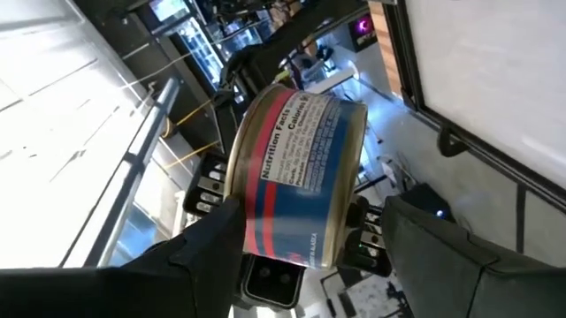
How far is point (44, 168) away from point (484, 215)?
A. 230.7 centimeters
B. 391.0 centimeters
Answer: B. 391.0 centimeters
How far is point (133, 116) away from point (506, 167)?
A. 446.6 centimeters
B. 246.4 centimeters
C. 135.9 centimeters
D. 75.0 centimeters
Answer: A. 446.6 centimeters
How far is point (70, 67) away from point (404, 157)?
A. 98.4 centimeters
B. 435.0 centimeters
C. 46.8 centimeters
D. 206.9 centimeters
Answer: B. 435.0 centimeters
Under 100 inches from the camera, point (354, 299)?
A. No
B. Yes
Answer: A. No
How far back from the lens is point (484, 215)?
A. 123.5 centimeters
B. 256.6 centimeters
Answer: B. 256.6 centimeters
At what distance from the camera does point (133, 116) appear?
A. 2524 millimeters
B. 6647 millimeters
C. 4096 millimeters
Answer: C. 4096 millimeters
